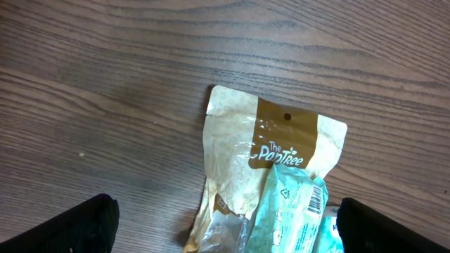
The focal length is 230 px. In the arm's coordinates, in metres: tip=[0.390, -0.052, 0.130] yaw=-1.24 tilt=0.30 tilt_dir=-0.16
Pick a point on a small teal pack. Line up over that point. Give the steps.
Small teal pack: pixel (292, 203)
Where the gripper would land: (206, 142)
Offset right in the picture ~ 0.073 m
Offset up in the picture ~ -0.052 m
Picture right, in the arm's axes = (cos(yaw), sin(yaw)) = (cos(-1.24), sin(-1.24)) = (0.325, -0.946)
Picture up, in the arm's axes = (-sin(yaw), cos(yaw)) = (0.946, 0.325)
Move = offset right * picture right + offset up * picture up = 0.073 * (0.325, -0.946) + (-0.052) * (0.946, 0.325) = (-0.025, -0.086) m
Target = tip + move = (0.390, -0.052) + (-0.025, -0.086) = (0.365, -0.138) m
Length of the move = sqrt((-0.025)**2 + (-0.086)**2) = 0.090 m
Lined up before moving (within 0.02 m)? 0.090 >= 0.02, so no
